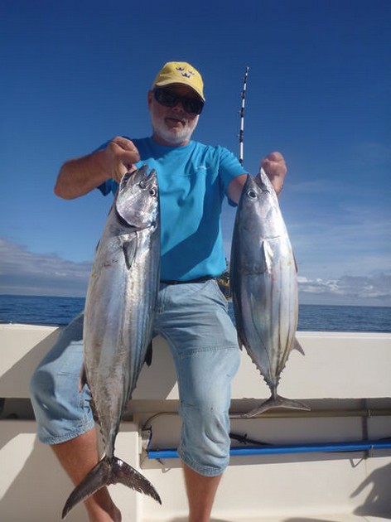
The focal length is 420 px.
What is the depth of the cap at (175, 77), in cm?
139.5
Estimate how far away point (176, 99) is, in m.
1.333
